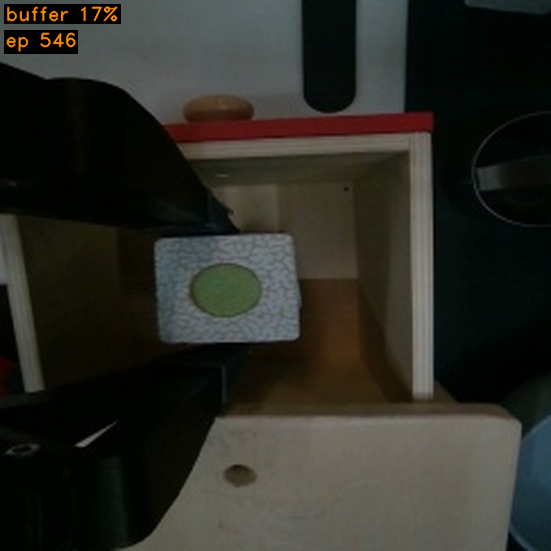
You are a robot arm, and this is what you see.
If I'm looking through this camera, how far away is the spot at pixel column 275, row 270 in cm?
11.3

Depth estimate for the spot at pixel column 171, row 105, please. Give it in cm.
21.2

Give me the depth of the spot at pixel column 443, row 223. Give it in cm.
22.5

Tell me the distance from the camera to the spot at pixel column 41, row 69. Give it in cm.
20.6

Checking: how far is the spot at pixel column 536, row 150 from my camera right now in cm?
22.0

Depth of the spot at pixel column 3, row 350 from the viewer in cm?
23.7

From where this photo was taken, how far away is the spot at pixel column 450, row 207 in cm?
22.4

